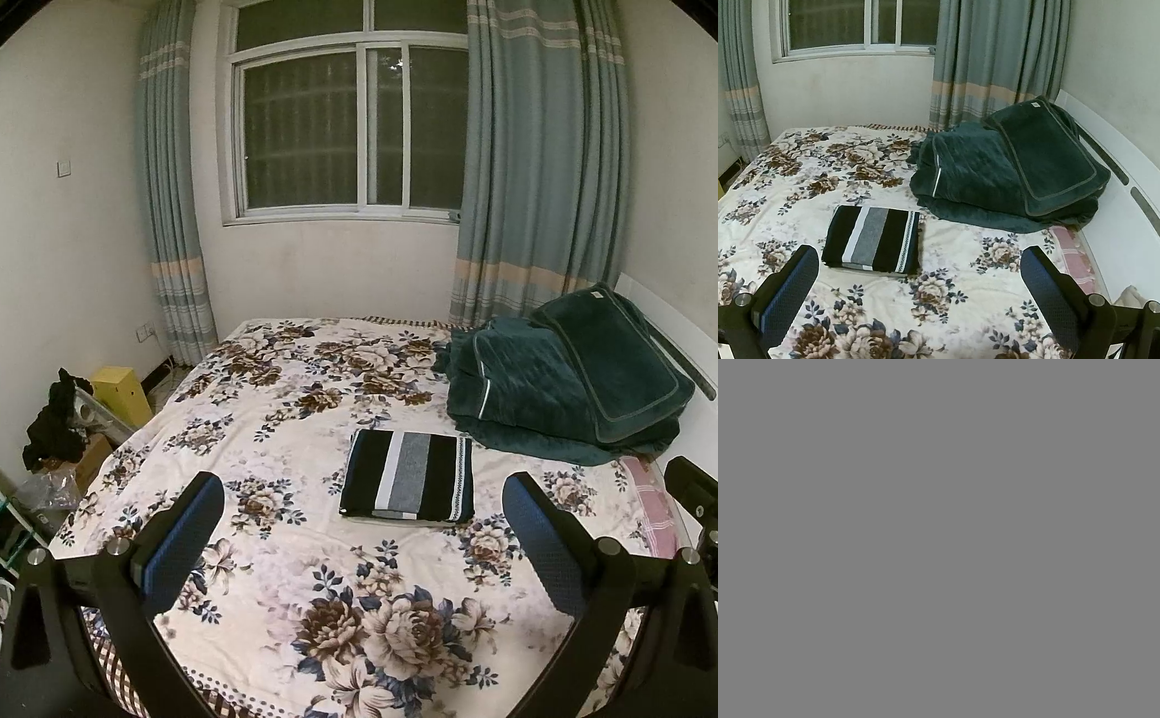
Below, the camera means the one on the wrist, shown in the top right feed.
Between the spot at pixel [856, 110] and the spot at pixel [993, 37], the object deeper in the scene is the spot at pixel [856, 110].
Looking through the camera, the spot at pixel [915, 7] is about 1.38 metres away.
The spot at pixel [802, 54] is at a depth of 1.48 metres.
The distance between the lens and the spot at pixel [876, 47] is 1.51 metres.
